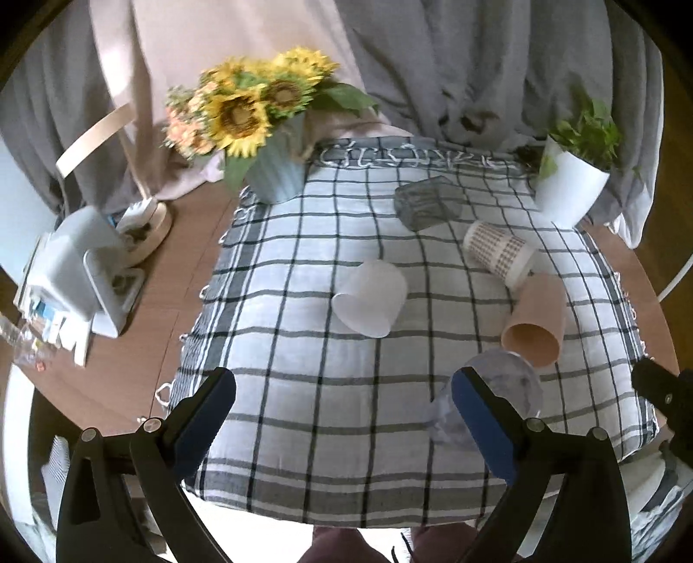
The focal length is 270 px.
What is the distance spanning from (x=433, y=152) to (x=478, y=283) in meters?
0.317

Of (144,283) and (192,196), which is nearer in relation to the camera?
(144,283)

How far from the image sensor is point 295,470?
22.0 cm

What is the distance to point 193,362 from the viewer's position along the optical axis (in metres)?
0.294

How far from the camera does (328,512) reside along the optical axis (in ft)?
0.634

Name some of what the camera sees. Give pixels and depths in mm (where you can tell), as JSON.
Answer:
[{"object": "checked cloth", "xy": [302, 346], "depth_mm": 298}, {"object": "pink cup", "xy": [537, 320], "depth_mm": 213}, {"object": "white cup", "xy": [370, 303], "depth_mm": 249}, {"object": "white plant pot", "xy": [568, 190]}, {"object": "clear plastic cup", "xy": [506, 389]}, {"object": "checked paper cup", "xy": [497, 253], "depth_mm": 292}]

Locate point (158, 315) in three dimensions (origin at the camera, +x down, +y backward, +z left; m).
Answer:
(0.034, -0.347, 0.293)

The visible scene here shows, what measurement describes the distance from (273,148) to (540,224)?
48.2 cm

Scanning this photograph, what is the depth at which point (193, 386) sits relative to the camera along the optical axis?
27.6 cm

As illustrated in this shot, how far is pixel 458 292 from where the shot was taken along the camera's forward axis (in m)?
0.320

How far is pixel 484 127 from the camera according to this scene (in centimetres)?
40.1

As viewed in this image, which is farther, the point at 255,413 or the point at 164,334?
the point at 164,334

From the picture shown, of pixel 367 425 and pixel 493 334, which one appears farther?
pixel 493 334

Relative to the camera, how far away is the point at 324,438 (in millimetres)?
239

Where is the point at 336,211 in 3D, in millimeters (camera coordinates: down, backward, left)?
(-137, -427, 11)

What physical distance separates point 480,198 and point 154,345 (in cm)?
60.2

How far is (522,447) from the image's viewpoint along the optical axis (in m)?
0.054

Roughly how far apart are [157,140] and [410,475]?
795mm
